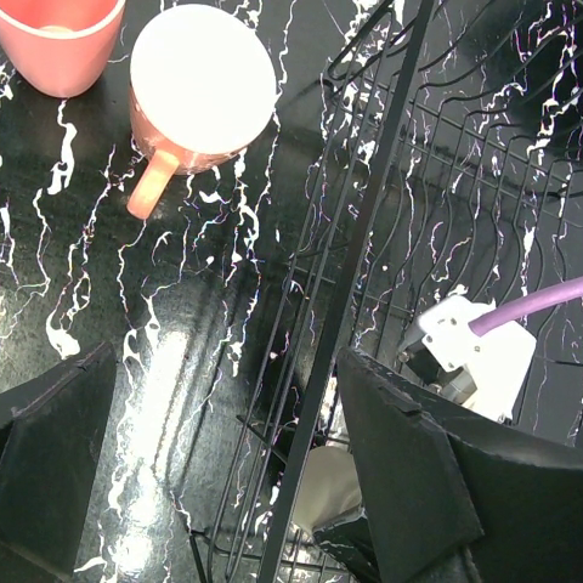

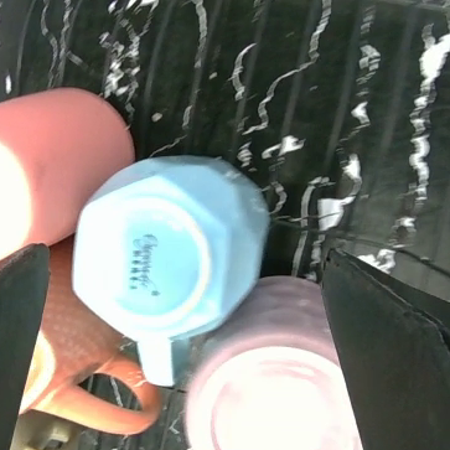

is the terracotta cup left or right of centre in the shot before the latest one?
left

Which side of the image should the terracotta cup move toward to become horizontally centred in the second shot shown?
right

